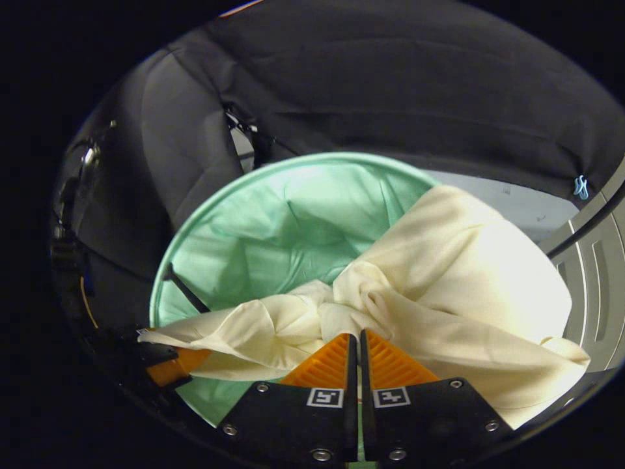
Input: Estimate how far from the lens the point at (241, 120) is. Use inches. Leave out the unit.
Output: 30.3
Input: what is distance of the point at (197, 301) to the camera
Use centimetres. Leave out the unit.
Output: 23.5
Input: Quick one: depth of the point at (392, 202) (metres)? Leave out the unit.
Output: 0.208
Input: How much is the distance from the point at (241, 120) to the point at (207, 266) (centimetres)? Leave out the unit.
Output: 82.5
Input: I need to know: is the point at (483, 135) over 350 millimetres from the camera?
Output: yes
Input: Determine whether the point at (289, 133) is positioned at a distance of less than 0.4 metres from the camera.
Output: no
